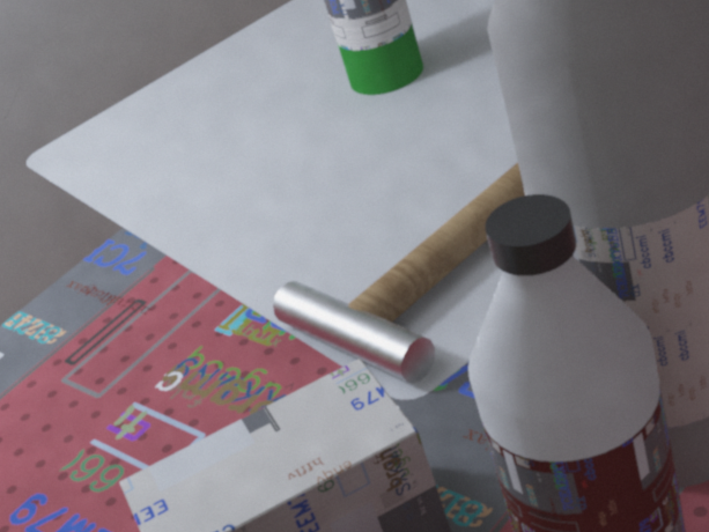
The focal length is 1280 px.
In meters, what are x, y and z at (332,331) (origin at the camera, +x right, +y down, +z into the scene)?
(-0.013, 0.037, 0.734)

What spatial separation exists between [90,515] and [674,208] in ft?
1.198

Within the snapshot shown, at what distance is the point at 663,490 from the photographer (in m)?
0.492

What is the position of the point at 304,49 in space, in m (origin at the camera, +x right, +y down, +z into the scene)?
(-0.042, -0.184, 1.086)

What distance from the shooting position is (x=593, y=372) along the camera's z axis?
449mm

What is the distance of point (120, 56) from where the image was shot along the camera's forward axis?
1316 millimetres

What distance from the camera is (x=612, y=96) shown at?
0.479m

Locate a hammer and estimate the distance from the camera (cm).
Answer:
(396, 292), 74.6 cm

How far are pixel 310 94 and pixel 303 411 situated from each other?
463 mm

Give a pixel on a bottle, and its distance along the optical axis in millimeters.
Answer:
[570, 397], 450 millimeters

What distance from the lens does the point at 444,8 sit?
107.6cm

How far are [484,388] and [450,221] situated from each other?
32.0cm

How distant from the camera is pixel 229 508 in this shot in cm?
56.5

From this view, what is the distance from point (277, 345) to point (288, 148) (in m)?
0.230

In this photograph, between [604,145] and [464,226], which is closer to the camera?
[604,145]

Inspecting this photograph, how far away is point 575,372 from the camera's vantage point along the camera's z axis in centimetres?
44.8

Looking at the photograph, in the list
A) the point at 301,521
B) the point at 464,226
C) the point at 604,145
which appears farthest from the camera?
the point at 464,226

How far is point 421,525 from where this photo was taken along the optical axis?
60.1 cm
